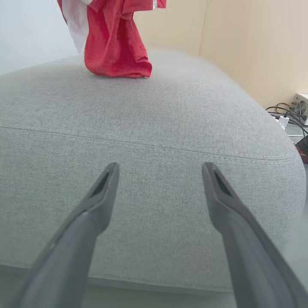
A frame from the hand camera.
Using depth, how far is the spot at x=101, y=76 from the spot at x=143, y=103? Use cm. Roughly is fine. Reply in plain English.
My estimate is 11 cm.
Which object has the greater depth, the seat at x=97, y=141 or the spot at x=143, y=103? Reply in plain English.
The spot at x=143, y=103 sits farther back.
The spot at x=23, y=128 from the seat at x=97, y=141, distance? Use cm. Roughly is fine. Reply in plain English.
Close to 8 cm.
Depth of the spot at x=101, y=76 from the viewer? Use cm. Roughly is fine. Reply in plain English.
35 cm, roughly.
